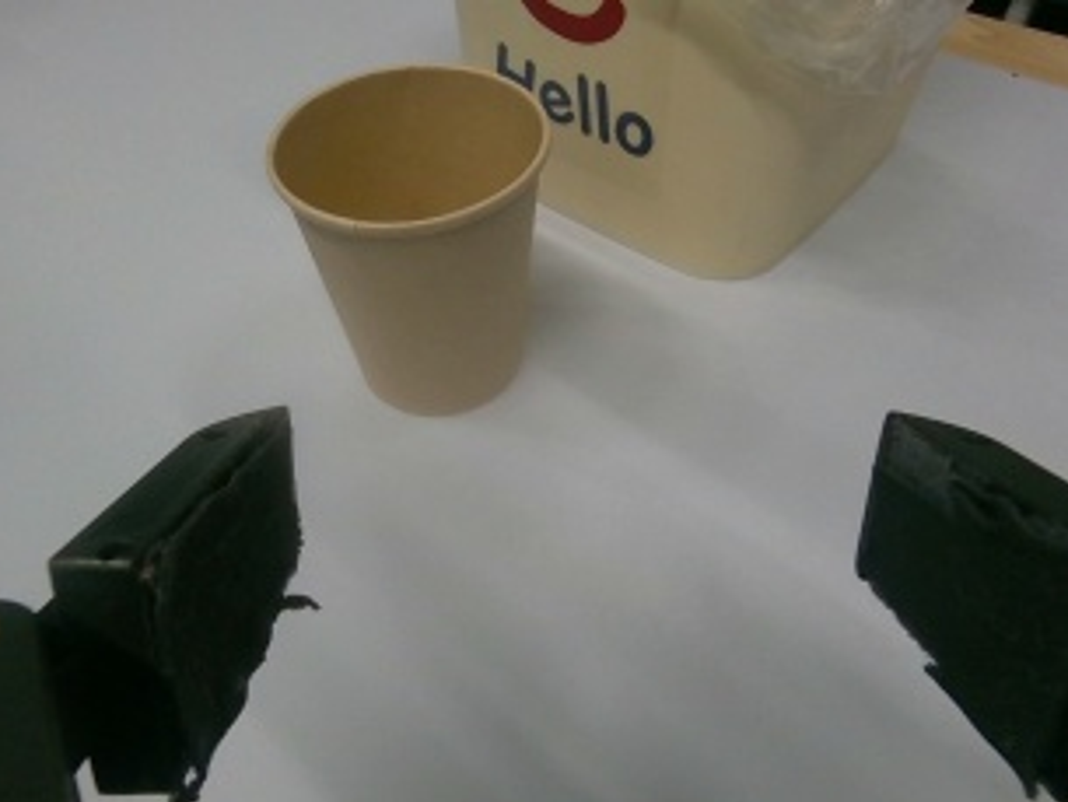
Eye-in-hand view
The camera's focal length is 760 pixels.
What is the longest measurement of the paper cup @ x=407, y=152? approx. 95 millimeters
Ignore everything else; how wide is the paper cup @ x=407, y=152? approx. 59 millimeters
